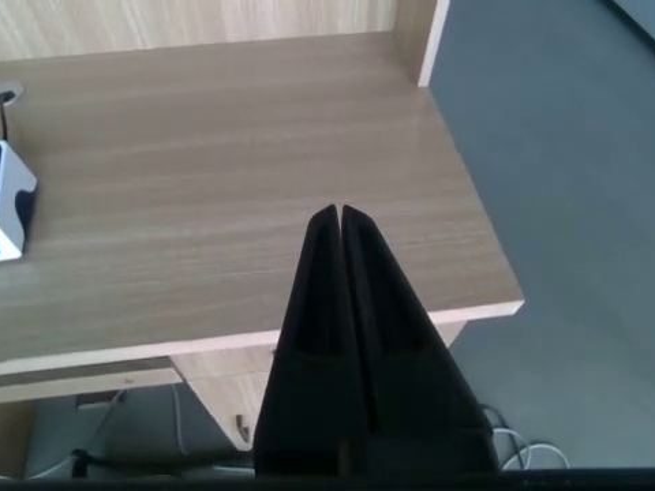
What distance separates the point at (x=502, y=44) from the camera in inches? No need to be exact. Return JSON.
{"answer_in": 81}
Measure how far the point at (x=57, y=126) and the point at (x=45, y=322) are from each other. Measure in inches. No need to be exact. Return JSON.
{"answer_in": 11}
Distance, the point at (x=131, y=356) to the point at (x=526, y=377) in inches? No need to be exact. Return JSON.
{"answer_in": 41}
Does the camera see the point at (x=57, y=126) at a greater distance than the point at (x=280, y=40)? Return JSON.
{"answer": false}
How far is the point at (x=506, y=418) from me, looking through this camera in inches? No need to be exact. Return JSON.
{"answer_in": 43}
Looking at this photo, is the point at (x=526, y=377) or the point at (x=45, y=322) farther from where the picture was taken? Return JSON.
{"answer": "point at (x=526, y=377)"}
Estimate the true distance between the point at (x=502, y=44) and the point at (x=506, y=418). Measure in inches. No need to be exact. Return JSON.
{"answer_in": 66}
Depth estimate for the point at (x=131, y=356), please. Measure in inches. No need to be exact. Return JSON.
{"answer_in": 16}
